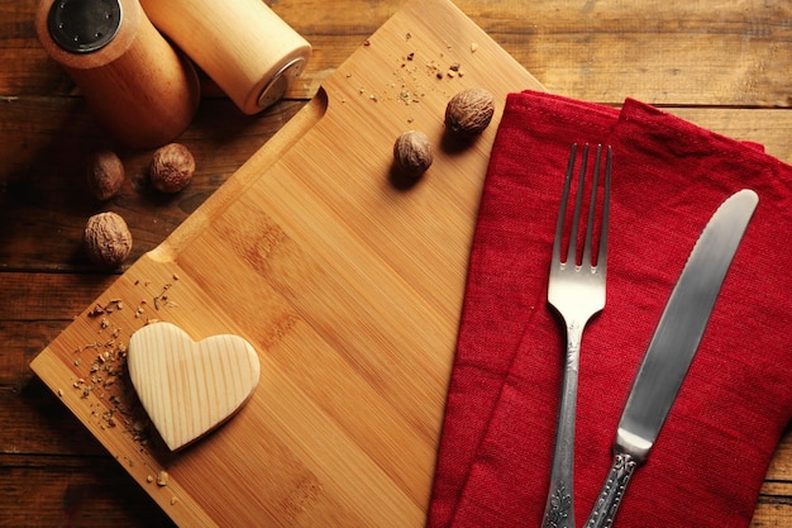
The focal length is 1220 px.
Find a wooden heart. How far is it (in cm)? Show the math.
Pixel: (190, 380)
Edge pixels: (129, 371), (254, 389)
Size in pixels = √((254 - 129)² + (389 - 371)²) = 126 px
Real size ≈ 5.3 cm
Distance from the camera = focal length · real size / size in pixels = 1220 · 5.3 / 126 = 51.3 cm
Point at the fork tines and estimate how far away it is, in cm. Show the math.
Pixel: (578, 208)
Edge pixels: (578, 266), (597, 144)
Size in pixels = √((597 - 578)² + (266 - 144)²) = 123 px
Real size ≈ 5.1 cm
Distance from the camera = focal length · real size / size in pixels = 1220 · 5.1 / 123 = 50.6 cm
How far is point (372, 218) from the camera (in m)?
0.530
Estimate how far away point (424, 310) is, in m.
0.523
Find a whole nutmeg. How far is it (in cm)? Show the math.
Pixel: (106, 239)
Edge pixels: (103, 213), (111, 267)
Size in pixels = √((111 - 103)² + (267 - 213)²) = 55 px
Real size ≈ 2.4 cm
Distance from the camera = focal length · real size / size in pixels = 1220 · 2.4 / 55 = 53.2 cm
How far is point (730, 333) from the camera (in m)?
0.505
